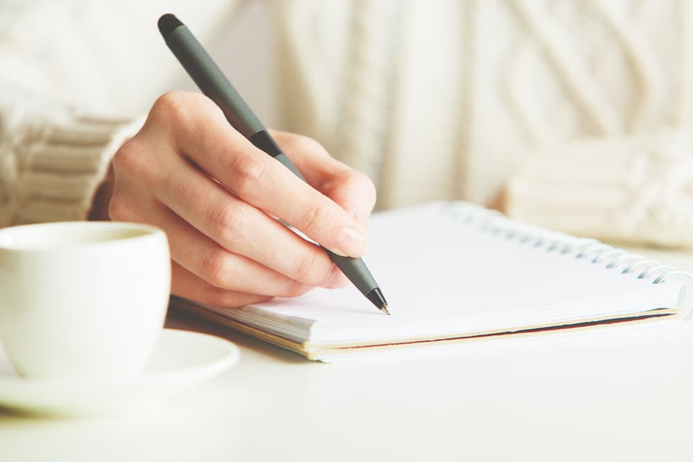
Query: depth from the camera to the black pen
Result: Estimated at 0.412m.
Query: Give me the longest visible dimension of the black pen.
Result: About 0.135m.
